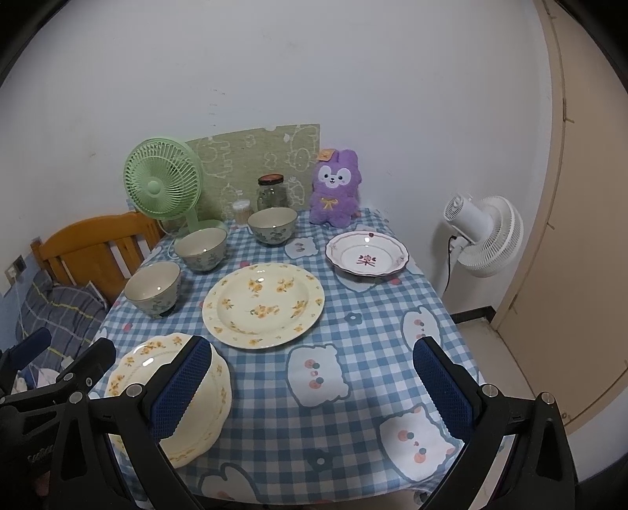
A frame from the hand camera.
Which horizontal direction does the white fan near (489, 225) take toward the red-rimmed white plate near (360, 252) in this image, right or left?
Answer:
left
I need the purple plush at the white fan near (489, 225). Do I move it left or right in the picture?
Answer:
right
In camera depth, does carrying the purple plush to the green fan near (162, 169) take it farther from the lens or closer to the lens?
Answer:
closer
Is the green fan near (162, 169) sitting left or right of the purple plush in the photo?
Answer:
left
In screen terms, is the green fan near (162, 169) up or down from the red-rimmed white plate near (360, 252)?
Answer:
up
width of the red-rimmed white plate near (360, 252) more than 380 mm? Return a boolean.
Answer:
false
